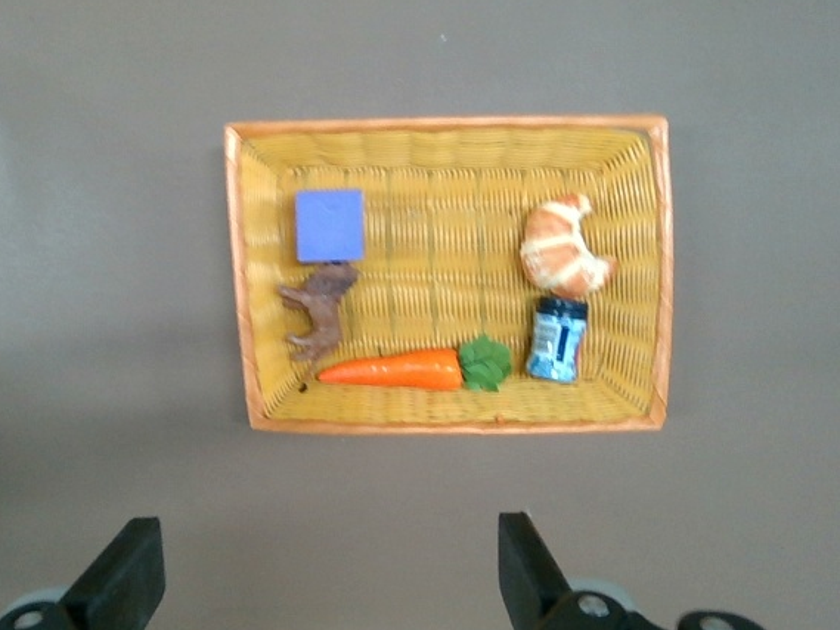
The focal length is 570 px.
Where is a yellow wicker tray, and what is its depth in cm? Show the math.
Position in the image: (451, 186)
Endpoints: (235, 281), (672, 271)
Size in pixels = sqrt((672 - 235)**2 + (281 - 271)**2) = 437 px
Real size ~ 39.7 cm
Depth = focal length * real size / size in pixels = 570 * 39.7 / 437 = 51.8 cm
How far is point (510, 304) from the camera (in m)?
0.58
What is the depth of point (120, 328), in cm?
59.6
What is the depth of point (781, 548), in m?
0.60
